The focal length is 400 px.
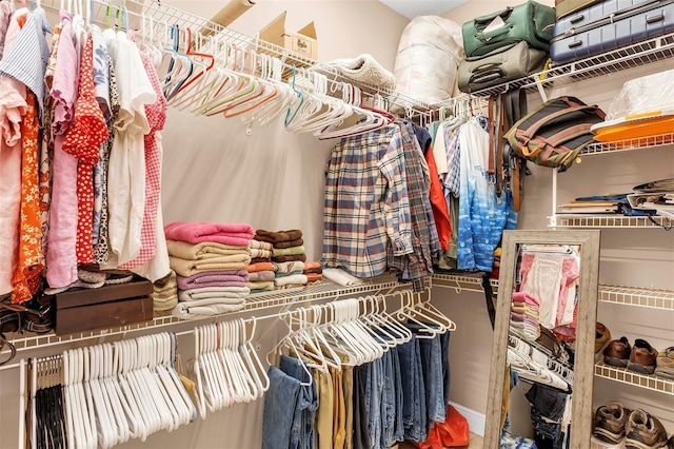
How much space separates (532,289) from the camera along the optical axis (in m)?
1.90

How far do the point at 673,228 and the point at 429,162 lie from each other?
3.78ft

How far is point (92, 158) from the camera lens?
1016 millimetres

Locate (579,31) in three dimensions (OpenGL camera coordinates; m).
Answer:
(1.09, 0.87, -1.80)

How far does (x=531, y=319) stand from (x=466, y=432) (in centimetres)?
94

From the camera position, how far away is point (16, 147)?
3.15ft

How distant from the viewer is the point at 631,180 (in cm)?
196

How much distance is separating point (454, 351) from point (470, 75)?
69.0 inches

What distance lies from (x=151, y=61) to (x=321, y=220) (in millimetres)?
1313

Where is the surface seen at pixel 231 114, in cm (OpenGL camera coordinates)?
(-43, 45, -164)

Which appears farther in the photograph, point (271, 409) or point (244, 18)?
point (244, 18)

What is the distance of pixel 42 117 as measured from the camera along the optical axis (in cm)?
101

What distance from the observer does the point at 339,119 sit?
1.82 m

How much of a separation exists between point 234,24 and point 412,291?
1663 mm

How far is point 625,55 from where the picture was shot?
182 cm

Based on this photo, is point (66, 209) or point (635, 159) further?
point (635, 159)

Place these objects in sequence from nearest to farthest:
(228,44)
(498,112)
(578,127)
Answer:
(228,44) < (578,127) < (498,112)

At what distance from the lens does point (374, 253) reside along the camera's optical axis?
204 cm

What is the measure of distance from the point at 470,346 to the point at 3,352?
2382mm

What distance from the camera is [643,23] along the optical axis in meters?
1.62

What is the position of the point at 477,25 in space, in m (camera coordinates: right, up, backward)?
(0.77, 1.08, -2.20)

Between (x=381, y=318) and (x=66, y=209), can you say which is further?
(x=381, y=318)

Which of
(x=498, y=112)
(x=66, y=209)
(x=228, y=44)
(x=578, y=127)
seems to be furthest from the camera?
(x=498, y=112)
